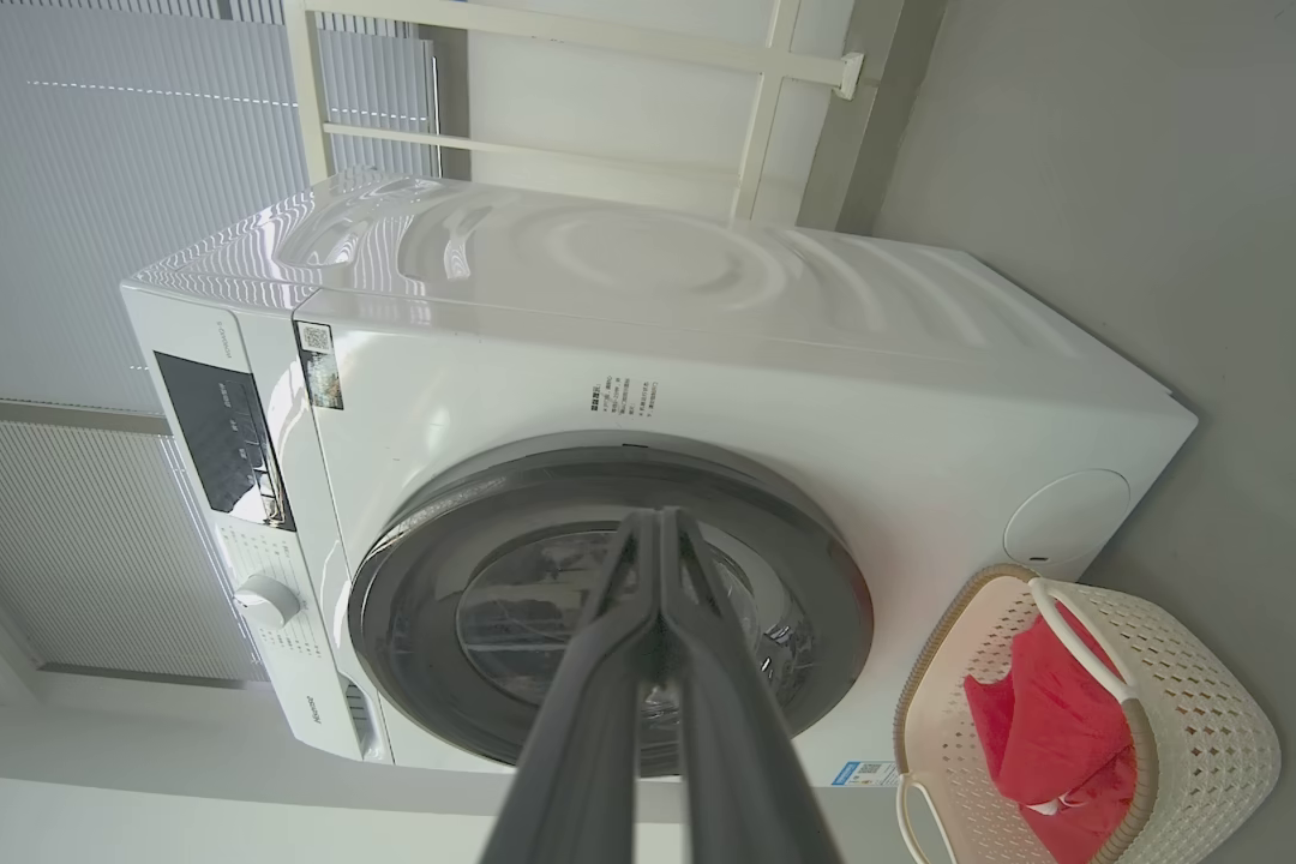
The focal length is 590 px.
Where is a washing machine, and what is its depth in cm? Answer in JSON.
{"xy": [473, 367], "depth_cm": 41.8}
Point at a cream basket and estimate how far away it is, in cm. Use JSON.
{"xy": [1203, 733], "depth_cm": 34.7}
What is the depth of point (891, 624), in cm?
53.2
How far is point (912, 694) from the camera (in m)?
0.579
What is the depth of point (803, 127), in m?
1.125
